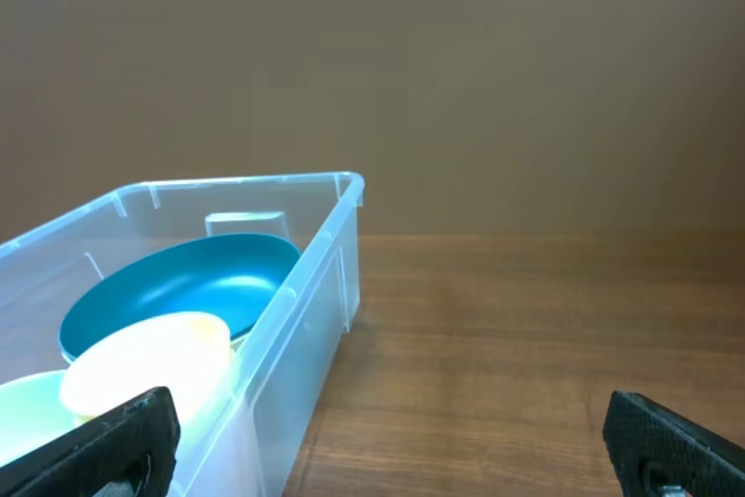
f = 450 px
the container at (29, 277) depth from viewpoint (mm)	359
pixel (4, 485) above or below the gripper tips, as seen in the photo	below
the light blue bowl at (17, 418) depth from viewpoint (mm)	295
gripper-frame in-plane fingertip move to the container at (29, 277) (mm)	303 left, 101 down
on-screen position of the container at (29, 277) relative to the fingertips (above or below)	above
